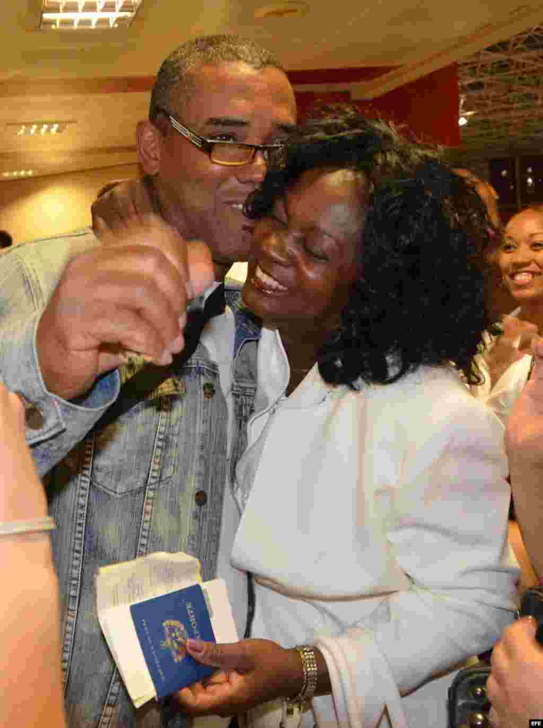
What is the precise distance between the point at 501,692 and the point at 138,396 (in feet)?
2.87

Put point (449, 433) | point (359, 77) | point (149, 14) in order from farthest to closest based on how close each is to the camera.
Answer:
point (359, 77), point (149, 14), point (449, 433)

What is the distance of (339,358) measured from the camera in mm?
1943

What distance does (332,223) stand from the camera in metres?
1.93

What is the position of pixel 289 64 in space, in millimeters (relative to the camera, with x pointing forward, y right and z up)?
(7844, 157, 2568)

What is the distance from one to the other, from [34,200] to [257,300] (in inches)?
564

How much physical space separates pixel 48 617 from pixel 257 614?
1.32 metres

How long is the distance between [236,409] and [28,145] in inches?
422

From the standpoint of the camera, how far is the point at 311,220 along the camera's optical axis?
6.37 ft

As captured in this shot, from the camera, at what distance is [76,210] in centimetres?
1528

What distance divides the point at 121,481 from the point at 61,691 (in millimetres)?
1079

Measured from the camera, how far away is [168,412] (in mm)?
1887

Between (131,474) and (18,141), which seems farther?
(18,141)

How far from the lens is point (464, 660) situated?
1.94m

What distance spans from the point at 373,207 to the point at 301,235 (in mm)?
162

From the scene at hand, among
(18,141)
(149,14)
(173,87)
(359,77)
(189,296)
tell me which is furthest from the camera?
(18,141)

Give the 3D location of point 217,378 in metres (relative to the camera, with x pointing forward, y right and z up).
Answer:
(2.00, -0.12, -0.03)

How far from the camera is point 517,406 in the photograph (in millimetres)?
1662

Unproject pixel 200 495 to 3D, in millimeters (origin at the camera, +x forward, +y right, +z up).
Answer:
(1876, -146, -270)

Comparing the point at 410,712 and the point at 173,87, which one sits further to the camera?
the point at 173,87

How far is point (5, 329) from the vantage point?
1.31m

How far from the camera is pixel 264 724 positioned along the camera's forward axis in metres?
1.97
